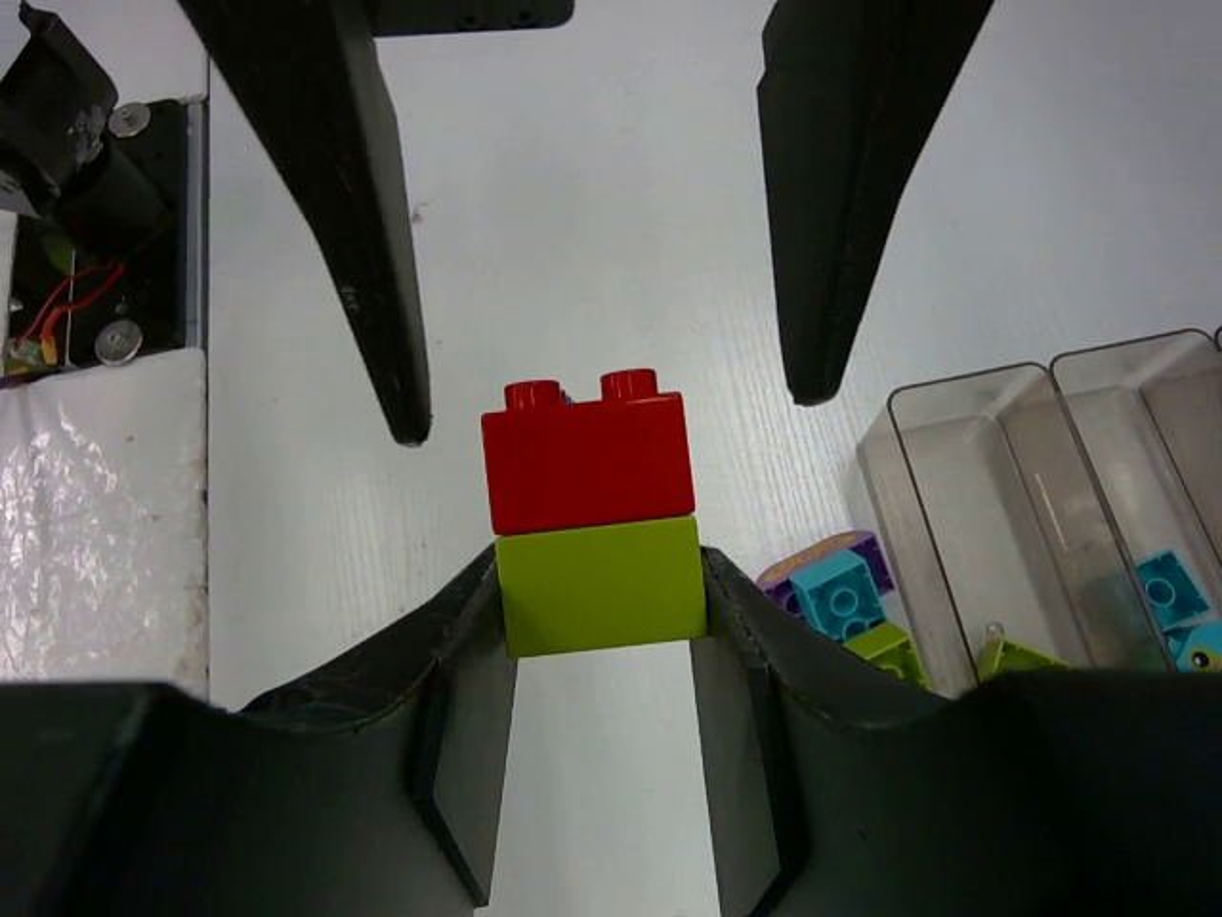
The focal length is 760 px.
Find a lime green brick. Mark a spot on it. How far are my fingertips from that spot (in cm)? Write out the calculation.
Where the fingertips would meet: at (604, 561), depth ≈ 14.9 cm
Lime green brick: at (600, 587), depth ≈ 11.6 cm
Forward = object depth − fingertip depth = 11.6 − 14.9 = -3.3 cm
Right of the fingertips ≈ -0.1 cm
Down from the fingertips ≈ 0.0 cm
Distance = √(forward² + right² + down²) = √((-3.3)² + (-0.1)² + 0.0²) = 3.3 cm
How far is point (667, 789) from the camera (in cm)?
35.4
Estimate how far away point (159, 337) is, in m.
0.460
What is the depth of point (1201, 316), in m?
0.413
